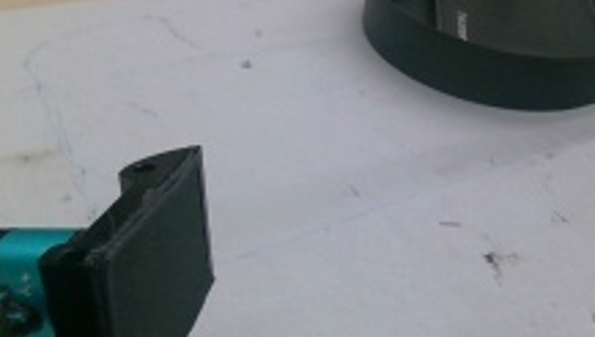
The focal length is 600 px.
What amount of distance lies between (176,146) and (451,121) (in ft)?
0.40

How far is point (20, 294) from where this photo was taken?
7.9 cm

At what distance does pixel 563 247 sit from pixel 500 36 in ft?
0.45

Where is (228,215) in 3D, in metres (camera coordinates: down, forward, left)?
(0.017, 0.220, 0.024)

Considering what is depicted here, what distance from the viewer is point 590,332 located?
0.604 ft

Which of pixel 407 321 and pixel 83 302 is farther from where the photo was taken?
pixel 407 321

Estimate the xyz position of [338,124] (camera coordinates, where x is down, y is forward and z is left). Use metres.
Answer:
(-0.019, 0.265, -0.019)

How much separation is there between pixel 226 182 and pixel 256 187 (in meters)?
0.01

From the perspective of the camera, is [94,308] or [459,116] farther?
[459,116]

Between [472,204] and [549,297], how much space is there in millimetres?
49

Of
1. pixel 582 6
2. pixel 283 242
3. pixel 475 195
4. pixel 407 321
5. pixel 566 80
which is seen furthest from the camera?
pixel 582 6

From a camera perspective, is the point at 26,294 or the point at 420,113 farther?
the point at 420,113

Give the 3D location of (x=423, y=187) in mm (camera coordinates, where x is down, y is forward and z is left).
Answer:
(8, 236, -51)

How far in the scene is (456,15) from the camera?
325 millimetres

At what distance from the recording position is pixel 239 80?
288 mm

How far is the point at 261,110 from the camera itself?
271 mm

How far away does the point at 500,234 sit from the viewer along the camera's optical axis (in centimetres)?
21.8

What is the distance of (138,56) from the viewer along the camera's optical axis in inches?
11.80

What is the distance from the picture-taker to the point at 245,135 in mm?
256

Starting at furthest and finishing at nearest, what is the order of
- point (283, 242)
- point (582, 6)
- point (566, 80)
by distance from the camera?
1. point (582, 6)
2. point (566, 80)
3. point (283, 242)

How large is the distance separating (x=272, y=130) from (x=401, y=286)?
9.6 cm

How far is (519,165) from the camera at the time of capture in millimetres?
250

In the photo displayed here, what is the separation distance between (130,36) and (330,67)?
10.3cm
